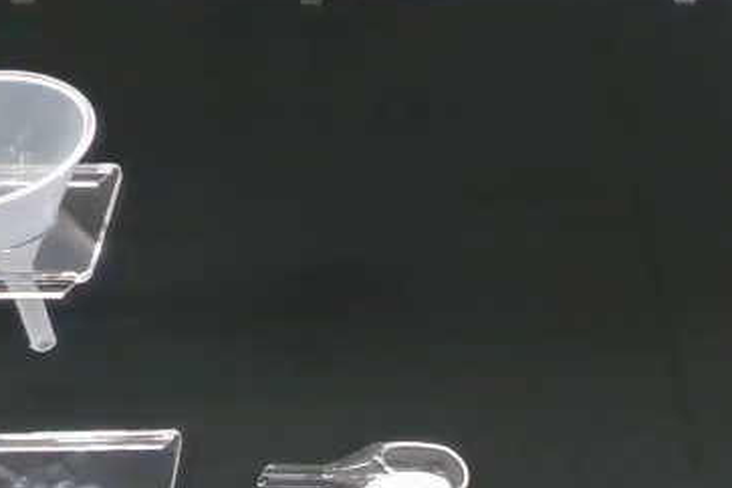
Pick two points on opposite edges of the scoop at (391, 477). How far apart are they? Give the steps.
Real size ≈ 10.8 cm
Opposite edges: (259, 477), (468, 477)
Apparent size = 468 − 259 = 209 px
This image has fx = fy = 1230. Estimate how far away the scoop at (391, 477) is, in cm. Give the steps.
Depth = focal length × real size / apparent size = 1230 × 10.8 / 209 = 63.6 cm
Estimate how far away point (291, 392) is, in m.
0.678
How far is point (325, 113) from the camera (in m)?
0.891
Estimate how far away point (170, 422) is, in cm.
66.0
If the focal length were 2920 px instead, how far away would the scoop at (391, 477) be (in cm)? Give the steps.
Depth = focal length × real size / apparent size = 2920 × 10.8 / 209 = 150.9 cm
